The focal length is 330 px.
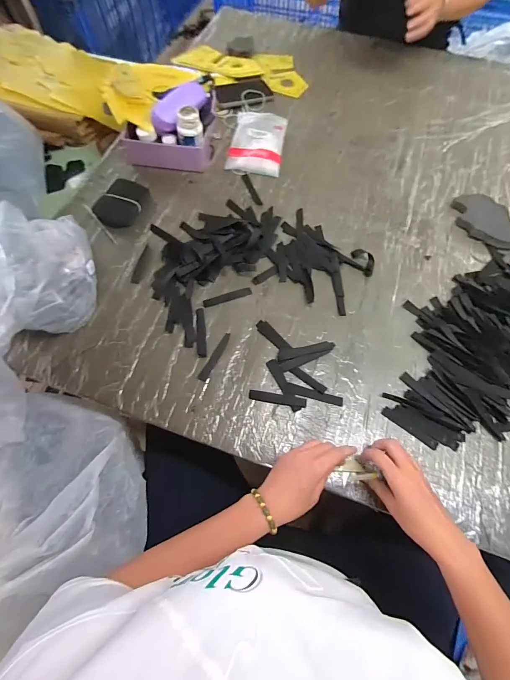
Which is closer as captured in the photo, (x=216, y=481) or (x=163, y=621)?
(x=163, y=621)

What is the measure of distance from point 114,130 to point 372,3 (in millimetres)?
797

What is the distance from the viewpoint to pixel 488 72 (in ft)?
2.942

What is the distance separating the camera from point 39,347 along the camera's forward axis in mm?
554

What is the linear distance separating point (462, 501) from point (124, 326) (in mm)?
590

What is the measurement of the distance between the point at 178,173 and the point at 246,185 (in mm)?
156

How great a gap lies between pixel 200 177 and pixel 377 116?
46.8 cm

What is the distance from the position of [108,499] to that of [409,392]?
48.6 centimetres

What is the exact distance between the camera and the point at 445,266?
649 millimetres

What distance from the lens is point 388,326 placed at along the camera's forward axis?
591 mm

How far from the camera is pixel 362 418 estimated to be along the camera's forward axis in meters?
0.521

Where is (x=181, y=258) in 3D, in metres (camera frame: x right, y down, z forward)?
(-0.139, -0.154, 0.628)

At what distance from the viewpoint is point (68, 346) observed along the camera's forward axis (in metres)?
0.555

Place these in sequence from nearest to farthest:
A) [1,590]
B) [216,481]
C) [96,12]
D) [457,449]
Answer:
[1,590] → [457,449] → [216,481] → [96,12]

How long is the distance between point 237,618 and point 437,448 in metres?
0.394

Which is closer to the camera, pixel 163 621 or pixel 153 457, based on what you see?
pixel 163 621

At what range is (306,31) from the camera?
0.974m

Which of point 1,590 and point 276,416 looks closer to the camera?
point 1,590

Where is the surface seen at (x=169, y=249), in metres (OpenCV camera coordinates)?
(-0.167, -0.176, 0.647)

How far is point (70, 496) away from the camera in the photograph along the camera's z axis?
0.460 m

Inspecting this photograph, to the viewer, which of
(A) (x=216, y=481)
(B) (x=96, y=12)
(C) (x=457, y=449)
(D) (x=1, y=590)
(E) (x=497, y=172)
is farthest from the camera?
(B) (x=96, y=12)

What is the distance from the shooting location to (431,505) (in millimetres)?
403

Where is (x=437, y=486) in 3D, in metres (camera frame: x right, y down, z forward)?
(0.262, 0.211, 0.478)
